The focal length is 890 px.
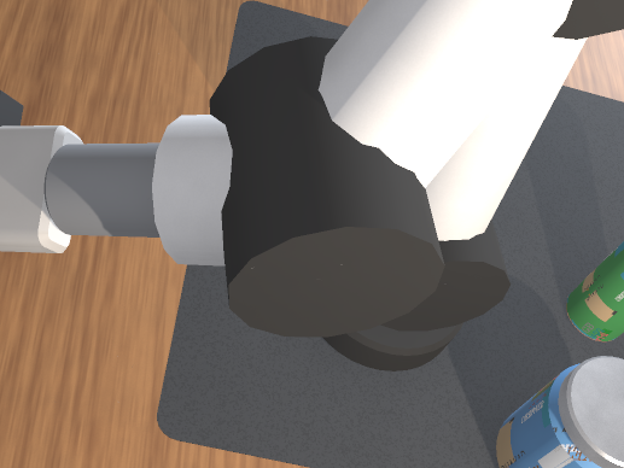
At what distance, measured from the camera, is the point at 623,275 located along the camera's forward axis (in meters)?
0.698

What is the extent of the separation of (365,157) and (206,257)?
0.096 m

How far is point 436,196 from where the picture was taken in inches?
21.59

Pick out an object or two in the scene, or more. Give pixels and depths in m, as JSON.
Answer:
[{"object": "jar", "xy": [587, 438], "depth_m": 0.577}]

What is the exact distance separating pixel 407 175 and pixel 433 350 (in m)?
0.302

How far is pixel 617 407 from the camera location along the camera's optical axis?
23.48 inches

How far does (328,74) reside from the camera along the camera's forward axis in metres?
0.400

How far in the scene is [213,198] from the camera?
16.00 inches

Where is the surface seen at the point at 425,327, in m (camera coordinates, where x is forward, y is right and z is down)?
(0.651, 0.083, 0.068)

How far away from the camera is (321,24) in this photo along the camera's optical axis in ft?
2.915

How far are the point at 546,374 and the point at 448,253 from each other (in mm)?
206

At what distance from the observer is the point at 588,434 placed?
57.7 cm

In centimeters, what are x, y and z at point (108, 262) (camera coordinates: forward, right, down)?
(67.1, -15.5, 2.1)

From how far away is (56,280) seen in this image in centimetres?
65.0

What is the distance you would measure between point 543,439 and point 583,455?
0.030 m
